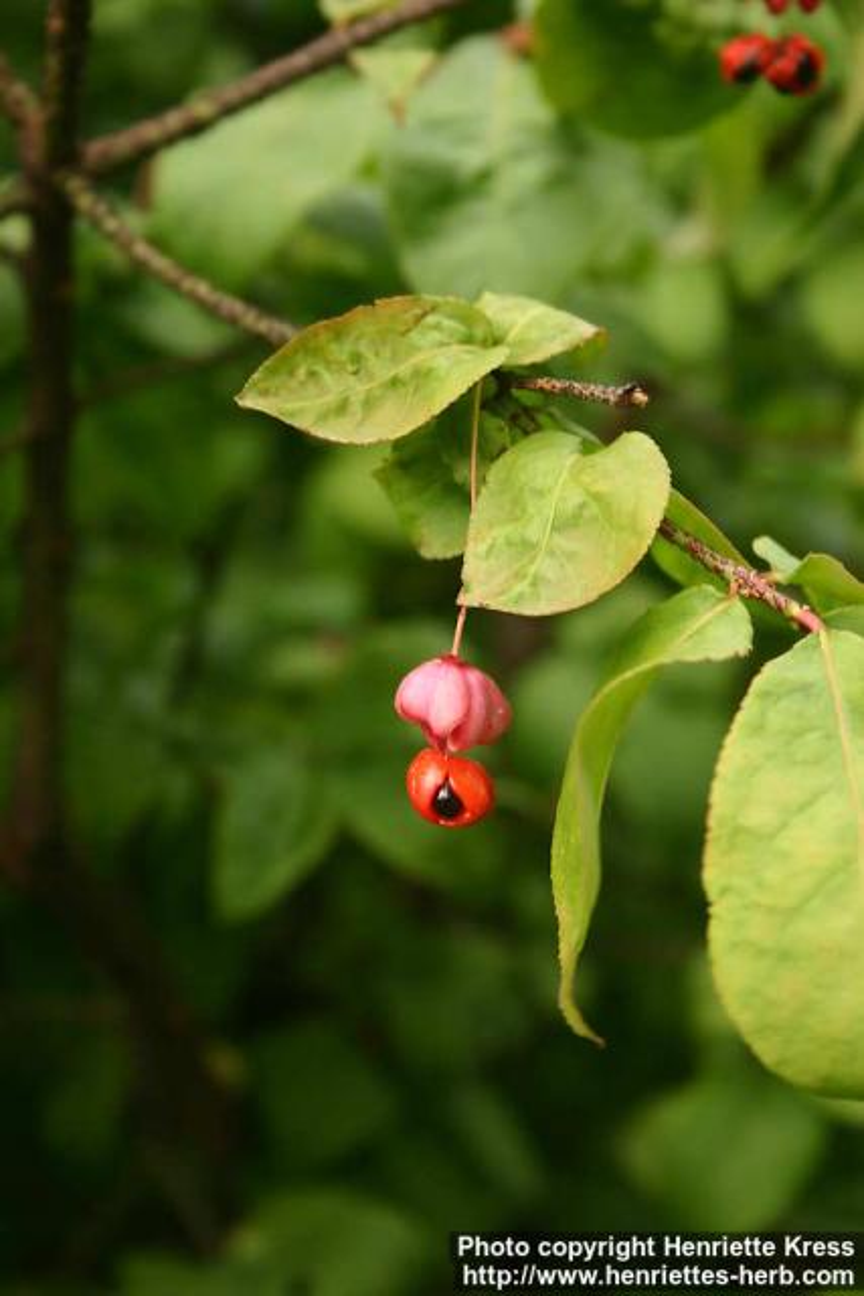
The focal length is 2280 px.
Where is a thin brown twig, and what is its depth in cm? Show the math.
Pixel: (170, 266)
Endpoints: (57, 181), (282, 343)
Size in the image = sqrt((282 - 57)^2 + (343 - 181)^2) = 277 px
Actual size ≈ 2.9 cm
Distance = focal length * actual size / size in the image = 2280 * 2.9 / 277 = 23.9 cm
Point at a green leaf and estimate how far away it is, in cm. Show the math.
Pixel: (597, 748)
Endpoints: (561, 1007), (690, 590)
Size in the image = sqrt((690 - 561)^2 + (1007 - 590)^2) = 436 px
Actual size ≈ 3.7 cm
Distance = focal length * actual size / size in the image = 2280 * 3.7 / 436 = 19.3 cm
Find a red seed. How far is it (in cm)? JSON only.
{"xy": [450, 788], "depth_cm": 20.6}
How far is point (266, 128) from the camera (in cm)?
30.7
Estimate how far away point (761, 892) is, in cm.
18.6
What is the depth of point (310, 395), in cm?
20.5
